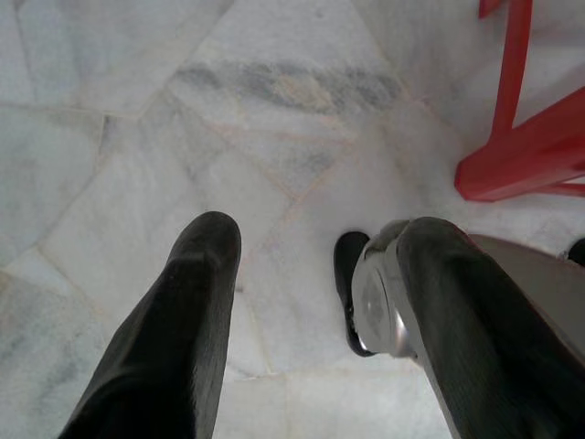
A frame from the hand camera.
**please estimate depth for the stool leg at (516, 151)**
~43.5cm

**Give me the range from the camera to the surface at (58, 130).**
~69.0cm

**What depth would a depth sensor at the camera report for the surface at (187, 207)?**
~65.7cm

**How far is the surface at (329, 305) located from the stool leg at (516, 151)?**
~35.7cm

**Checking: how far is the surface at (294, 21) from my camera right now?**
~63.5cm

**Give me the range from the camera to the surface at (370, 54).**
~62.0cm

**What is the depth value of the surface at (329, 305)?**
~62.6cm

